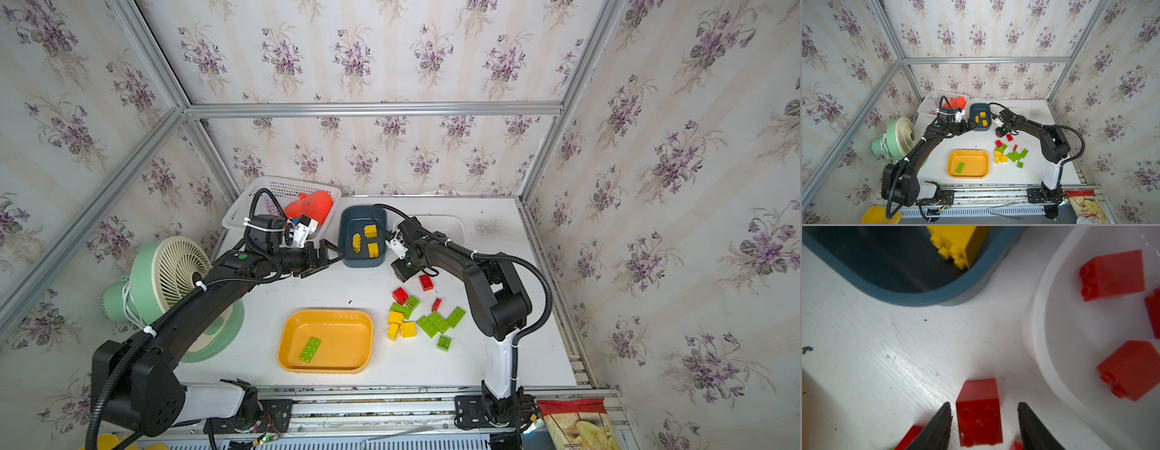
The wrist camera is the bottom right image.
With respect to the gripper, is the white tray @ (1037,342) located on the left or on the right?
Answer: right
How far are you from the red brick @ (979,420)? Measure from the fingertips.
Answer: 0.8 cm
